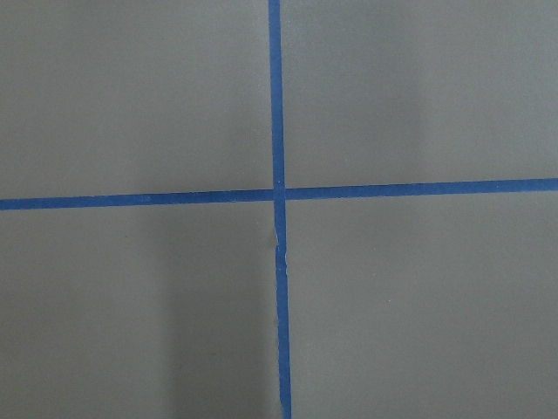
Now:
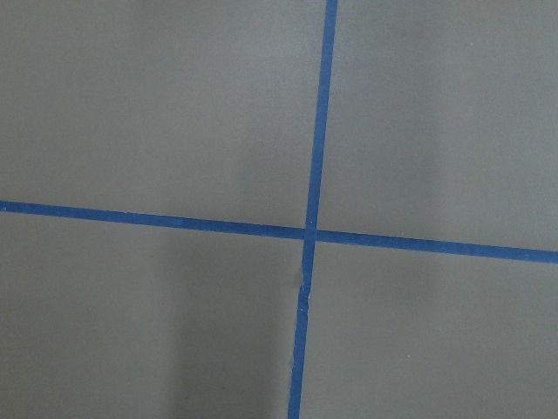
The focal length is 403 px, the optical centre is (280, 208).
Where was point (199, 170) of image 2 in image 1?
[159, 144]
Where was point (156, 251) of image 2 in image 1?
[129, 231]
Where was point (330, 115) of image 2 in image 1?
[285, 69]
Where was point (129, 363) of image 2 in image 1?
[120, 342]
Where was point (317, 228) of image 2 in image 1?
[286, 187]
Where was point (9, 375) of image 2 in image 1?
[7, 368]
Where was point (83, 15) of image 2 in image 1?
out of view
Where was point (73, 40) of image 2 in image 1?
[12, 26]
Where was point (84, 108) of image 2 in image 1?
[34, 96]
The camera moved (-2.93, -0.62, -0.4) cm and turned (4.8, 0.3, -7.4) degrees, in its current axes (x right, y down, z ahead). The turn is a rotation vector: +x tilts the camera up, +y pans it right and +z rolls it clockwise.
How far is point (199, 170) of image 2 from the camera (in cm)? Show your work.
Same point in image 1: (159, 144)
Lens distortion: small
Corrected for the turn = (159, 144) rotated by (-4.8, -0.3, 7.4) degrees = (165, 163)
Parallax in x = 165 - 199 = -34 px
Pixels from centre = 165 - 280 = -115 px
Depth = (focal length * move right - pixels from centre * move ahead) / parallax = (403 * (-2.93) - (-115) * (-0.4)) / (-34) = (-1180.79 - 46) / (-34) = -1226.79 / (-34) = 36.1 cm
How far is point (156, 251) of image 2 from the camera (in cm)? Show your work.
Same point in image 1: (129, 231)
Lens distortion: small
Corrected for the turn = (129, 231) rotated by (-4.8, -0.3, 7.4) degrees = (122, 245)
Parallax in x = 122 - 156 = -34 px
Pixels from centre = 122 - 280 = -158 px
Depth = (focal length * move right - pixels from centre * move ahead) / parallax = (403 * (-2.93) - (-158) * (-0.4)) / (-34) = (-1180.79 - 63.2) / (-34) = -1243.99 / (-34) = 36.6 cm
